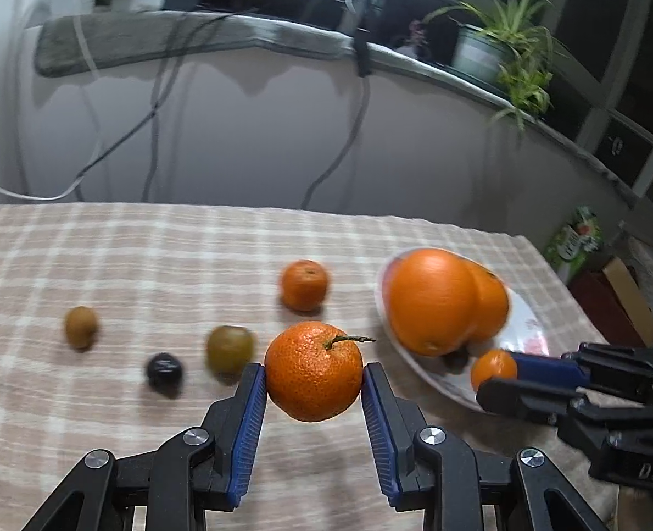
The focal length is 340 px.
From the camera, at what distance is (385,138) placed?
502mm

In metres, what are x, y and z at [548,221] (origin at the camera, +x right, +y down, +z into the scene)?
(0.578, -0.121, 0.737)

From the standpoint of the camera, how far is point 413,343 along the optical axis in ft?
0.667

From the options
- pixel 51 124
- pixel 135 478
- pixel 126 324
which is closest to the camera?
pixel 135 478

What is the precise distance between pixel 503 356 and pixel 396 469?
0.344 ft

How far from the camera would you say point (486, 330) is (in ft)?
0.794

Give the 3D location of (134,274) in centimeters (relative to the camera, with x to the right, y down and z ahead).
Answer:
(-15.0, 0.5, 23.5)

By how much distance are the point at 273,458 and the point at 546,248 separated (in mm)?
929

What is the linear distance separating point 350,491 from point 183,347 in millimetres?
139

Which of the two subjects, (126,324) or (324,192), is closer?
(126,324)

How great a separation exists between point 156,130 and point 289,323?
34.5 centimetres

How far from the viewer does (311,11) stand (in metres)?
0.418

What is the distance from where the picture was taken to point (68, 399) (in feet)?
0.481

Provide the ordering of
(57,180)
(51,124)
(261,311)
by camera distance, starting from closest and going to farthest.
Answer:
(261,311), (51,124), (57,180)

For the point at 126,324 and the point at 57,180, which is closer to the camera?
the point at 126,324

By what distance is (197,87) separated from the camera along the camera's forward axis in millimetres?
376

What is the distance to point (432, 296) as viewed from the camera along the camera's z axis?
0.638 feet

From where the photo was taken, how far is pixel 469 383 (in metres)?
0.236

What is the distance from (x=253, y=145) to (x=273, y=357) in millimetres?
412

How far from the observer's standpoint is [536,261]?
45.7cm

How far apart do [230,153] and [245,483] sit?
457 millimetres

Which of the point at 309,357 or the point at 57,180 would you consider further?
the point at 57,180

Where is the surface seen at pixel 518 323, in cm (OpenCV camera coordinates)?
(18.8, 5.4, 28.7)
